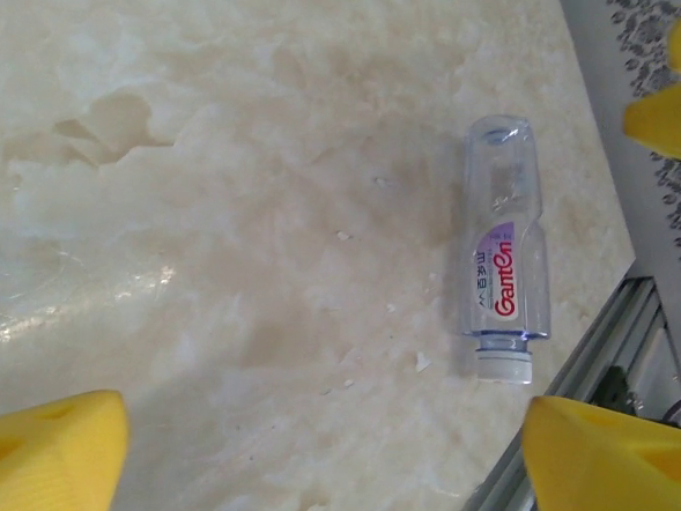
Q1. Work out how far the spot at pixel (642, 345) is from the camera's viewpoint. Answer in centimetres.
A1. The camera is 57.9 centimetres from the spot at pixel (642, 345).

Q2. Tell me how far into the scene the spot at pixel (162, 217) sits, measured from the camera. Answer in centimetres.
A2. Roughly 19.0 centimetres.

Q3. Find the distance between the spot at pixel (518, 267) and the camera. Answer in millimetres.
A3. Roughly 294 millimetres.

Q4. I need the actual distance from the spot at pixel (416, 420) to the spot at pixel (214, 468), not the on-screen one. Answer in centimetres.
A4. My estimate is 13.3 centimetres.

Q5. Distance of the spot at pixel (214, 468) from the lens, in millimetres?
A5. Approximately 189 millimetres.

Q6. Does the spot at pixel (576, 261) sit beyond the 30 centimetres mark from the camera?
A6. Yes.

